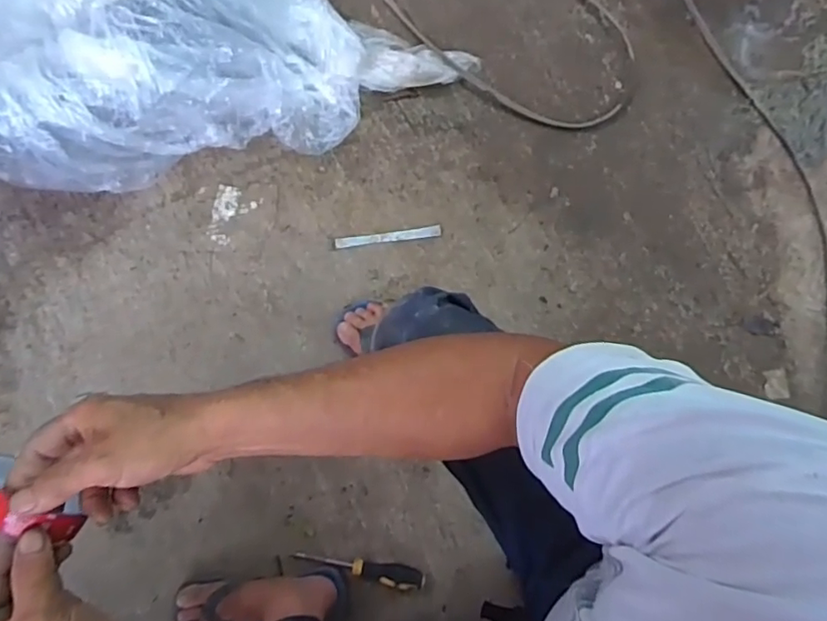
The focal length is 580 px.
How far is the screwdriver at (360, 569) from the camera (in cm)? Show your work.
Opposite edges: (293, 553), (423, 586)
Physical size across the line of sight ≈ 20.4 cm
Apparent size = √((423 - 293)² + (586 - 553)²) = 134 px
Distance = focal length × physical size / apparent size = 580 × 20.4 / 134 = 88.3 cm
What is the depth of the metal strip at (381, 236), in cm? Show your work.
Opposite edges: (334, 244), (441, 230)
Physical size across the line of sight ≈ 18.4 cm
Apparent size = √((441 - 334)² + (244 - 230)²) = 108 px
Distance = focal length × physical size / apparent size = 580 × 18.4 / 108 = 98.8 cm
